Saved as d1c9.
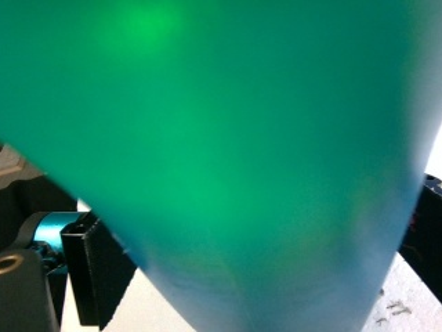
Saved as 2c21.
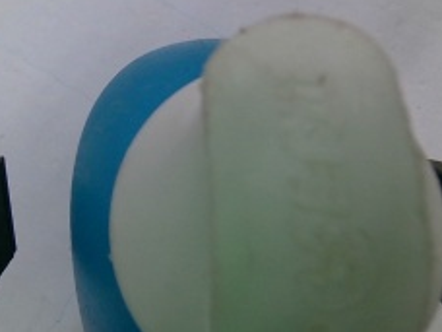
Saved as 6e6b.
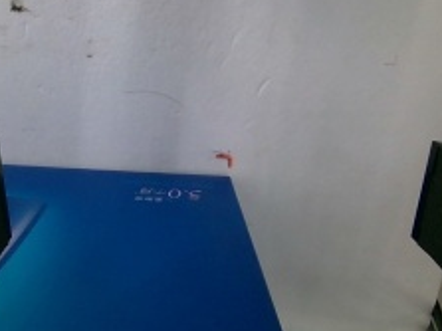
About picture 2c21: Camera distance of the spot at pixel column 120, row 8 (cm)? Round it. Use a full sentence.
The camera sees the spot at pixel column 120, row 8 at a depth of 24 cm.
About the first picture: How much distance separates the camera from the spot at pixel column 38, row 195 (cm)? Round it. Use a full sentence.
Looking through the camera, the spot at pixel column 38, row 195 is about 33 cm away.
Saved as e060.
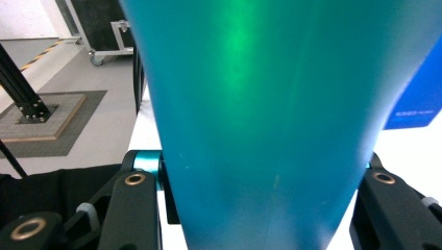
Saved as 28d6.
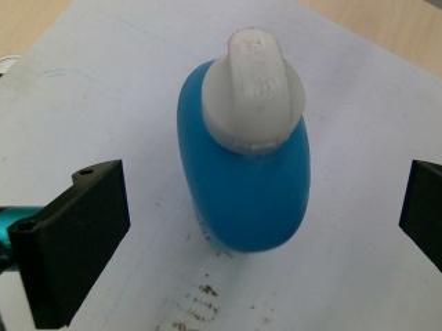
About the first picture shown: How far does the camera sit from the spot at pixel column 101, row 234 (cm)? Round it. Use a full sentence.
The spot at pixel column 101, row 234 lies at roughly 7 cm from the camera.
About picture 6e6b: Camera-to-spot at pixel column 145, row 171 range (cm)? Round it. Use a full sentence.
The camera sees the spot at pixel column 145, row 171 at a depth of 24 cm.
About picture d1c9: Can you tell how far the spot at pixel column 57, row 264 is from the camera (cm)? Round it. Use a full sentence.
The spot at pixel column 57, row 264 has a depth from the camera of 7 cm.
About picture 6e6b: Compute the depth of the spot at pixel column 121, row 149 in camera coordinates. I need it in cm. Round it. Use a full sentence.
The depth of the spot at pixel column 121, row 149 is 24 cm.
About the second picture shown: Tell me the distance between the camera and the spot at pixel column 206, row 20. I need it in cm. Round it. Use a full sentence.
From the lens, the spot at pixel column 206, row 20 is about 25 cm away.
